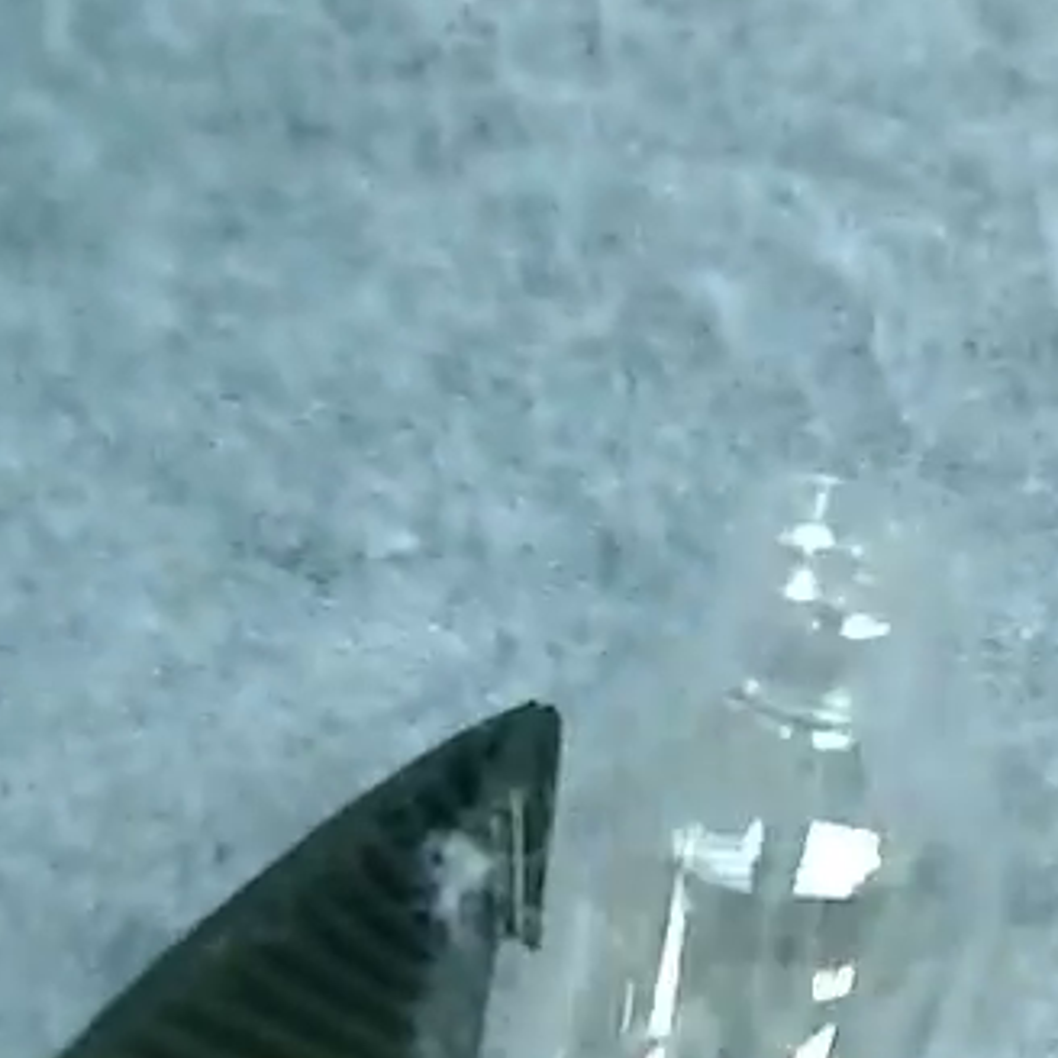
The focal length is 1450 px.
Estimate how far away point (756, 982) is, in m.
0.152
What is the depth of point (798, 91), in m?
0.123
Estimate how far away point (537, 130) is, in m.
0.125
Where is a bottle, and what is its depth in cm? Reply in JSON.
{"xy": [762, 933], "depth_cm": 15.0}
